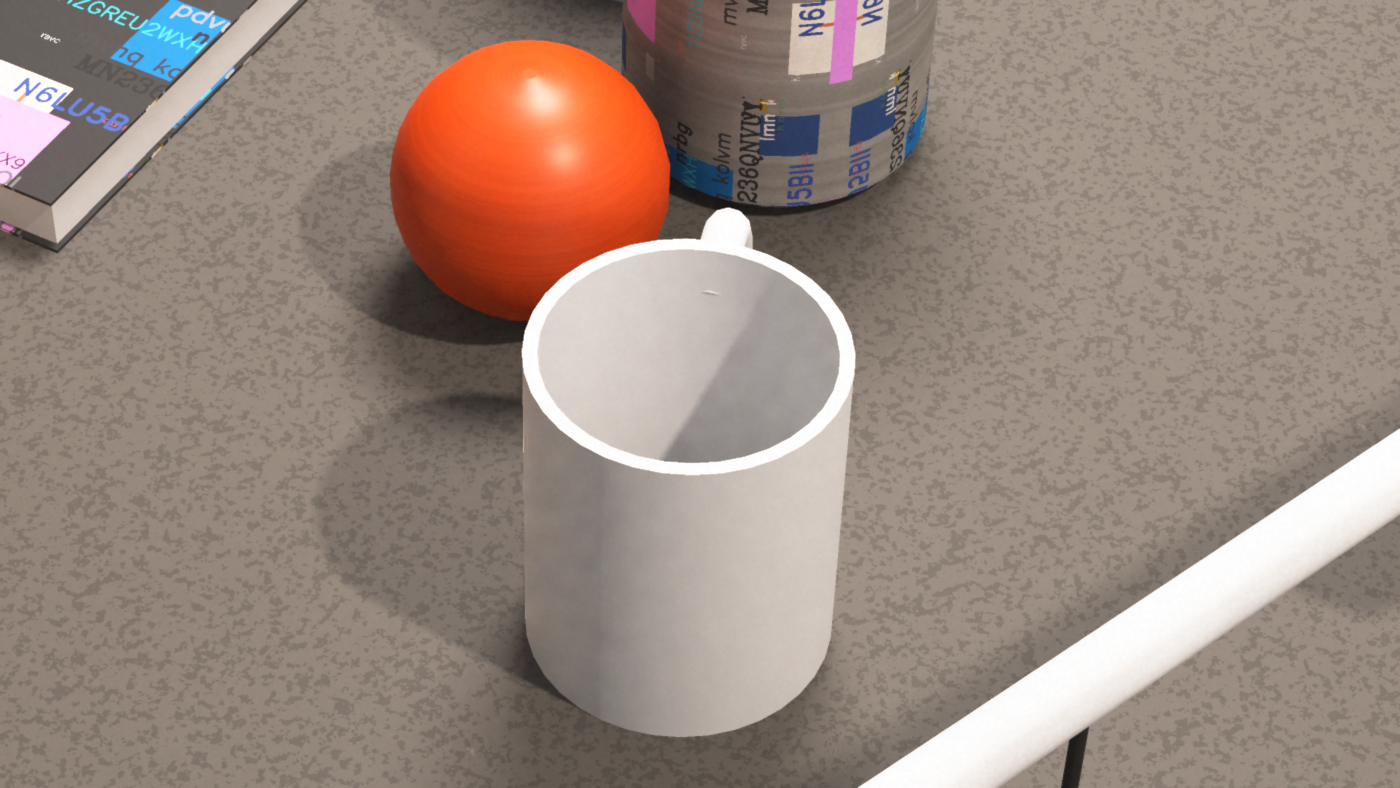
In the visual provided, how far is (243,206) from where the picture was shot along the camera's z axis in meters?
0.852

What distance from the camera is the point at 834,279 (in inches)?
33.08

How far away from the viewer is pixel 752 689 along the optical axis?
73.3 centimetres

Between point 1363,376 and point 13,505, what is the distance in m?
0.321

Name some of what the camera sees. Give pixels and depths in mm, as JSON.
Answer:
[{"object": "ball", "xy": [525, 173], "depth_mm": 779}]

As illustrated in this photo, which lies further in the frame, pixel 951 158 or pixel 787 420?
pixel 951 158

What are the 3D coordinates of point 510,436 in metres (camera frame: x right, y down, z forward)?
(-0.044, 0.010, 0.800)

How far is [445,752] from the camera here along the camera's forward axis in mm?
734

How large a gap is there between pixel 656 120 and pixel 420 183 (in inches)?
2.38

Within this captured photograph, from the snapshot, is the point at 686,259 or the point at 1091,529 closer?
the point at 686,259

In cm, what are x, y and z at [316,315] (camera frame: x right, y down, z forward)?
(-9.3, -1.9, 82.6)

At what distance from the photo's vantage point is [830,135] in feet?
2.741

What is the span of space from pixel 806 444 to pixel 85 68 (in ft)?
0.871

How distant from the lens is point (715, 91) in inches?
32.57

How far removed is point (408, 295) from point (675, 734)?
0.494 feet

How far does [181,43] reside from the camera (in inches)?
34.25

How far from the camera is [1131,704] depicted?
2.456ft

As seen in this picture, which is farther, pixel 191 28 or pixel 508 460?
pixel 191 28
